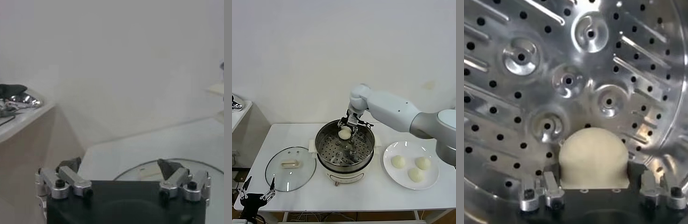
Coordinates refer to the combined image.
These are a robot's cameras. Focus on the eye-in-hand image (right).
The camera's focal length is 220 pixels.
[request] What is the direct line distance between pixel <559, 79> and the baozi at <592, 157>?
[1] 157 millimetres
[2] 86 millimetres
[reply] 2
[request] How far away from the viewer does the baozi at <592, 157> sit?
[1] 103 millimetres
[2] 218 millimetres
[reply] 2
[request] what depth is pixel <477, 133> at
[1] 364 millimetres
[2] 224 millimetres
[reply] 2
